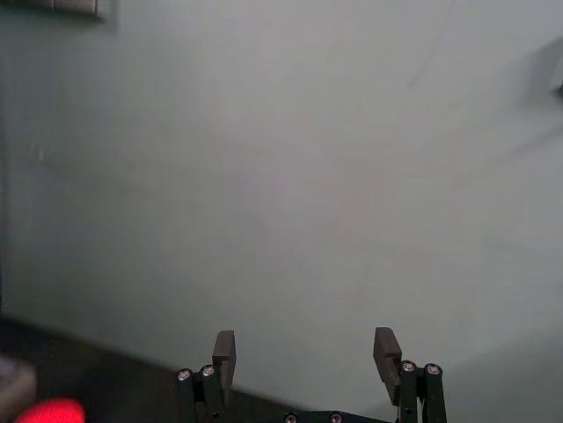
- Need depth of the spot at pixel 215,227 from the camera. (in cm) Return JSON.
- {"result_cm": 72.8}
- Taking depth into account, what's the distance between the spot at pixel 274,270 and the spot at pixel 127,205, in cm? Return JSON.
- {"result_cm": 35.3}
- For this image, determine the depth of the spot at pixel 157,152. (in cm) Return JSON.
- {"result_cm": 71.6}
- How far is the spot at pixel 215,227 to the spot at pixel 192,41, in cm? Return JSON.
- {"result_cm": 36.6}
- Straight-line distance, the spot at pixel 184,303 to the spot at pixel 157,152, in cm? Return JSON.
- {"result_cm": 33.7}
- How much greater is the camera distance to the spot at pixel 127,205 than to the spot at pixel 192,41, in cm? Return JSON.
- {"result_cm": 9.9}
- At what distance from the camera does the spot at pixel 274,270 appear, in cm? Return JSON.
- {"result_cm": 72.2}
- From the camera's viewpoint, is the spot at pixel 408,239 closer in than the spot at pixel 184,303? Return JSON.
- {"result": true}
